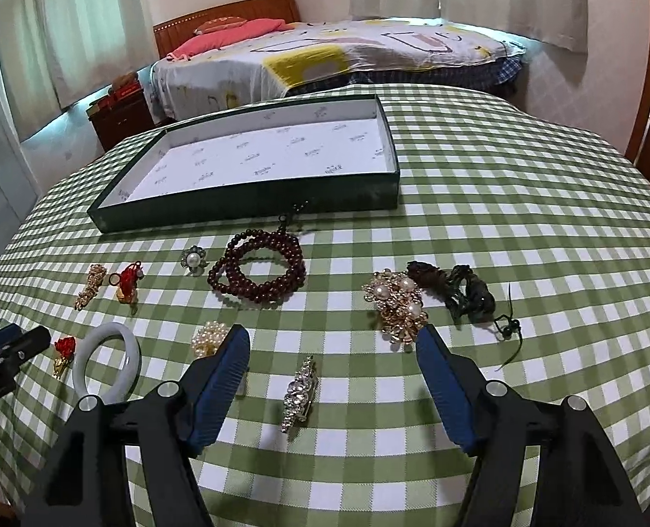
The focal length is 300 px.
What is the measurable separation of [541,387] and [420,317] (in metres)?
0.085

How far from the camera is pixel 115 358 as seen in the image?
169mm

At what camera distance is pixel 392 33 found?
879 millimetres

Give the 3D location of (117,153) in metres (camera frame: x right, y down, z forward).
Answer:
(-0.428, -0.221, 0.473)

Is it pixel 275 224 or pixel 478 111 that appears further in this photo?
pixel 478 111

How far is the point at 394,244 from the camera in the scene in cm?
21.0

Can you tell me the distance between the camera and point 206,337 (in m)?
0.156

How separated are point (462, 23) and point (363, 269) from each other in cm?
180.0

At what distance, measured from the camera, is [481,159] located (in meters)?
0.278

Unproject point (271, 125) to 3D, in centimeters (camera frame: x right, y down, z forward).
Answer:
(-7.6, -19.3, 38.3)

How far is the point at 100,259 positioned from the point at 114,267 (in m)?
0.035

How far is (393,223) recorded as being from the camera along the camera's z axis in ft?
0.739

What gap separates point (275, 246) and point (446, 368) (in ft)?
0.528

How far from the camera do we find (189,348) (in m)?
0.172

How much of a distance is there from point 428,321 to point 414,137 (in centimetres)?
24.7

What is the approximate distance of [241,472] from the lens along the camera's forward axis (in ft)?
0.389

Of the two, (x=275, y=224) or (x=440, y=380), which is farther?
(x=275, y=224)

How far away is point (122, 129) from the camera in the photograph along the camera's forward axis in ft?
5.390

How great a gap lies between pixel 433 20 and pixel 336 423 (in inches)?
80.54

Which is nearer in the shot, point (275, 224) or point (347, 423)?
point (347, 423)

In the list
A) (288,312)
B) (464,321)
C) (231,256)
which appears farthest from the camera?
(231,256)

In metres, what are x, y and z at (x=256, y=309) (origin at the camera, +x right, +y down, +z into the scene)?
(-0.044, 0.030, 0.187)

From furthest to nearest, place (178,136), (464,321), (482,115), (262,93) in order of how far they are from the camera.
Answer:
(262,93) → (178,136) → (482,115) → (464,321)
